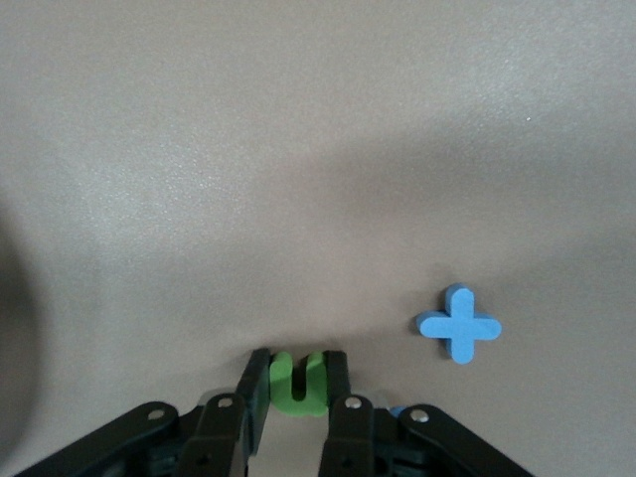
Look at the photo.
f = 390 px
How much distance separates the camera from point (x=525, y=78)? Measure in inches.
5.3

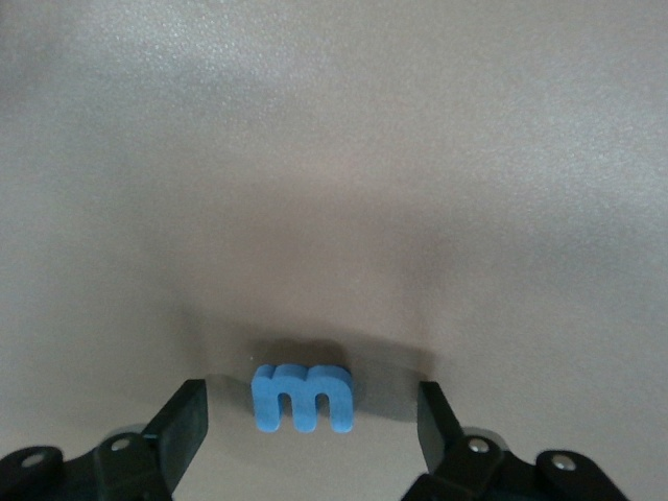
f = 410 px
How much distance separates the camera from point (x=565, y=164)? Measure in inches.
5.0

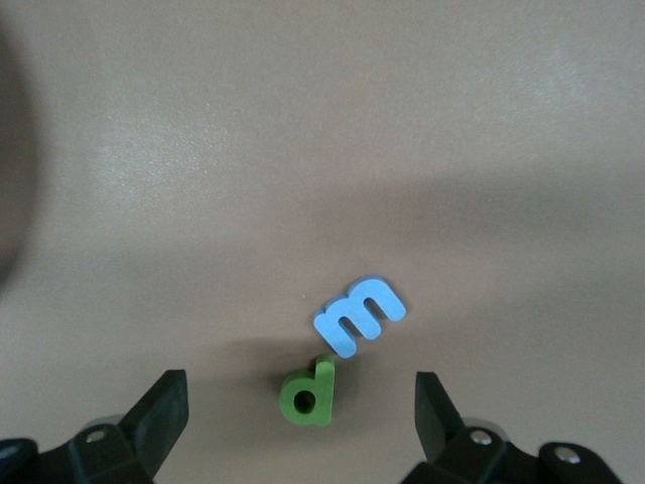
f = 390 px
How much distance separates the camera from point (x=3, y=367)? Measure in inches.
7.4

